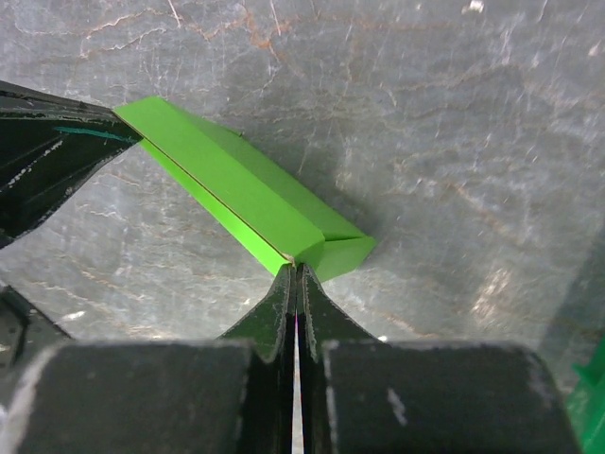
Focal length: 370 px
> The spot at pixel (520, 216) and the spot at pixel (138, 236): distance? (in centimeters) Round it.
The distance is about 28 centimeters.
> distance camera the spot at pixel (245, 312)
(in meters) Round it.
That's 0.27 meters.
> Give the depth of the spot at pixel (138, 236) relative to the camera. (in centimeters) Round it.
Somewhere near 31 centimeters.
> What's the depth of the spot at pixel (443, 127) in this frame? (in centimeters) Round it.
Close to 21 centimeters.
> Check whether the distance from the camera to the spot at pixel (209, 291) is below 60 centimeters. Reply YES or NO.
YES
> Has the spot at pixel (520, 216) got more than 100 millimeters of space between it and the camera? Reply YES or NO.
YES
